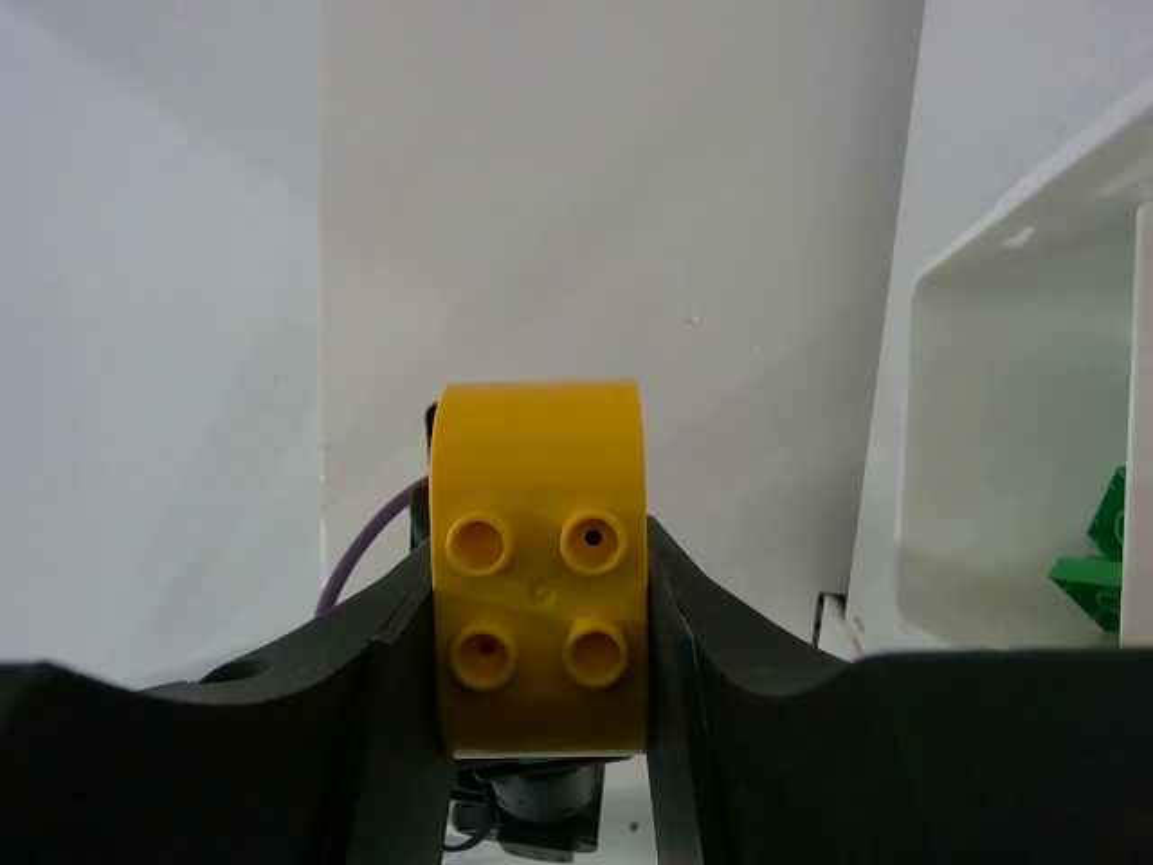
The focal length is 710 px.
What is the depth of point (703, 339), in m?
0.708
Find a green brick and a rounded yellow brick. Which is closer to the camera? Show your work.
Green brick: pixel (1098, 572), depth: about 24.7 cm
Rounded yellow brick: pixel (541, 570), depth: about 9.8 cm
Compare the depths: 9.8 < 24.7
Closer: rounded yellow brick
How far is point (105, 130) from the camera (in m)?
0.751
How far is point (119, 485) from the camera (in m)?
0.844
